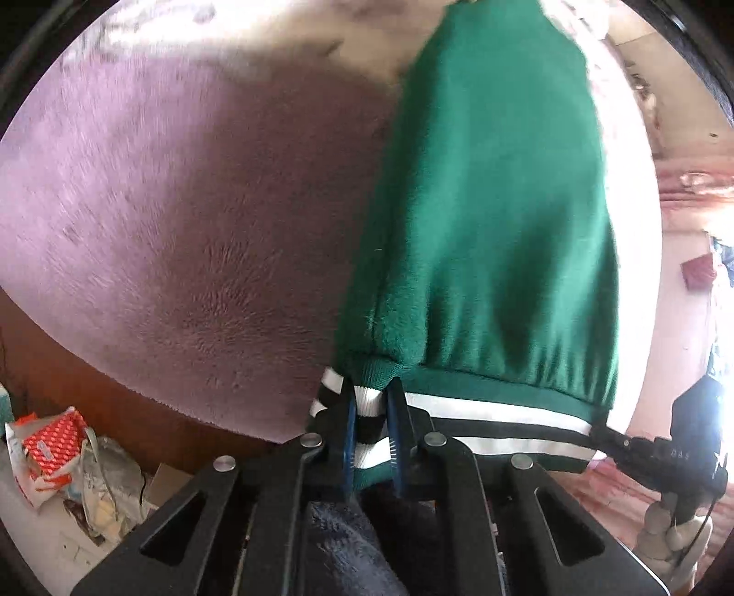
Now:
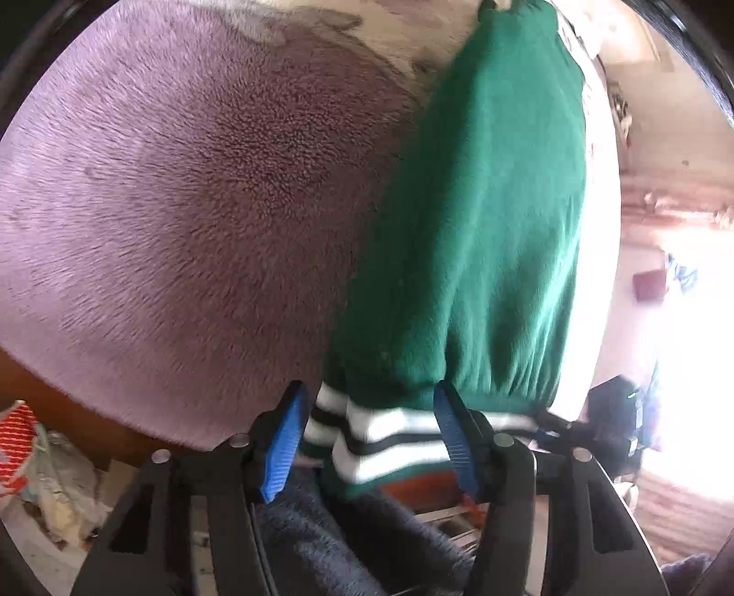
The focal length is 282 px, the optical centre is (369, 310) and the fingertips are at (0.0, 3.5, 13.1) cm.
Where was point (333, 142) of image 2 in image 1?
[323, 153]
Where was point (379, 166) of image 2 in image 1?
[369, 169]
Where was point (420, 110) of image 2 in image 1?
[397, 109]
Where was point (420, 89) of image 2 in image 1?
[401, 93]
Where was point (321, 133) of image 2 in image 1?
[312, 147]
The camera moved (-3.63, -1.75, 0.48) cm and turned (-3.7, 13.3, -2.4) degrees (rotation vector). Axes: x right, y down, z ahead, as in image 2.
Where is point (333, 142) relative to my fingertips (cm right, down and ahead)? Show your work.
Same point in image 1: (323, 153)
Lens distortion: noticeable, but triangulation still works here
With the camera's turn undone = (323, 153) rotated by (3.7, -13.3, 2.4) degrees = (256, 113)
Shift in x = 256 - 333 = -77 px
Pixels from centre = 256 - 369 = -113 px
Depth = (focal length * move right - pixels from centre * move ahead) / shift = (282 * (-3.63) - (-113) * 0.48) / (-77) = (-1023.66 - (-54.24)) / (-77) = -969.42 / (-77) = 12.6 cm
Right of the camera ~ -1.8 cm
Down from the camera ~ -8.7 cm
From the fingertips = (right, down, depth) - fingertips = (-1.8, -8.7, 12.6) - (0.0, 3.5, 13.1) = (-1.8, -12.2, -0.5) cm
Between the fingers? no
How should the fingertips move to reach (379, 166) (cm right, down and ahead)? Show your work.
Same point in image 1: (369, 169)
Lens distortion: small
With the camera's turn undone = (369, 169) rotated by (3.7, -13.3, 2.4) degrees = (308, 140)
Shift in x = 308 - 379 = -71 px
Pixels from centre = 308 - 369 = -61 px
Depth = (focal length * move right - pixels from centre * move ahead) / shift = (282 * (-3.63) - (-61) * 0.48) / (-71) = (-1023.66 - (-29.28)) / (-71) = -994.38 / (-71) = 14.0 cm
Right of the camera ~ 0.6 cm
Down from the camera ~ -7.9 cm
From the fingertips = (right, down, depth) - fingertips = (0.6, -7.9, 14.0) - (0.0, 3.5, 13.1) = (0.6, -11.4, 0.9) cm
Between the fingers? no
